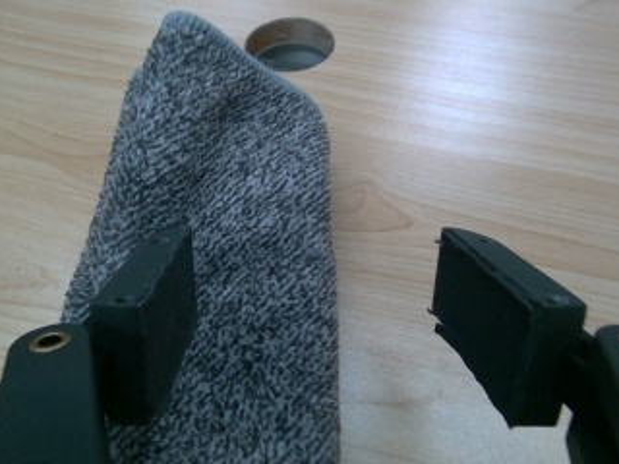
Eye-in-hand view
The camera depth at the surface at (89, 126) is 20 centimeters.
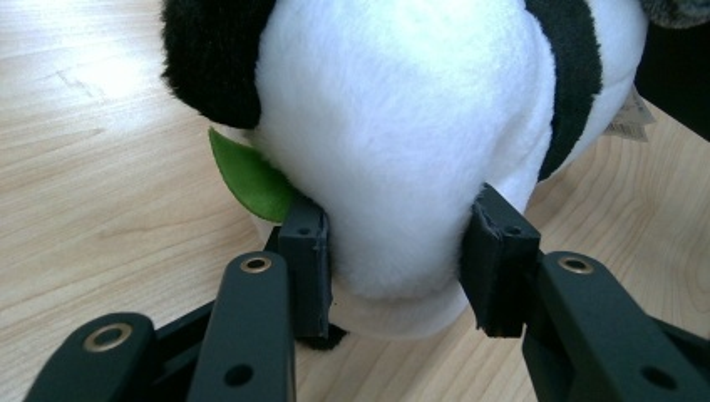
The camera depth at the panda at (402, 126) is 9 centimeters.
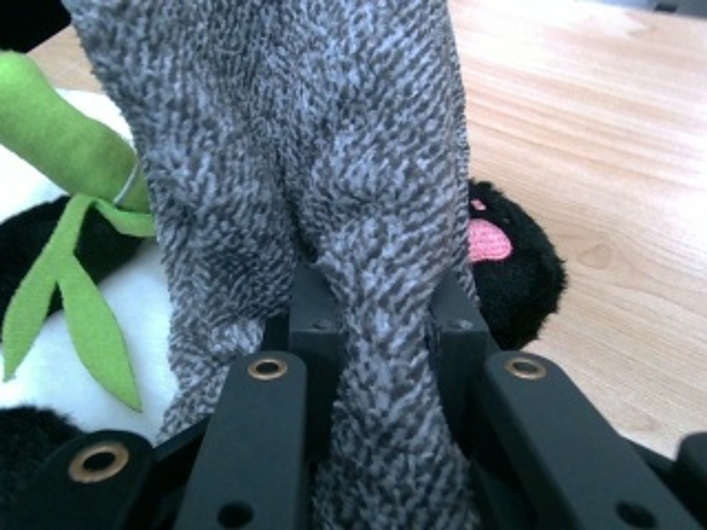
The camera depth at the cloth at (303, 142) is 9 centimeters.
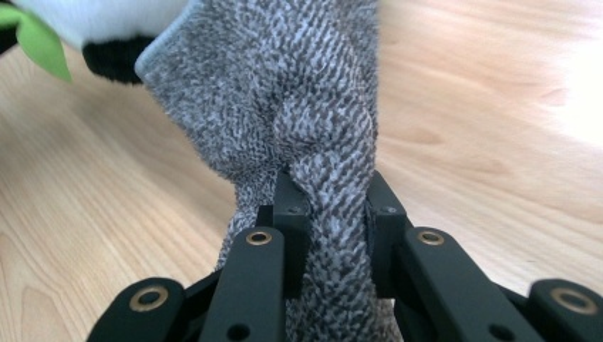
The camera depth at the surface at (415, 157) is 18 centimeters.
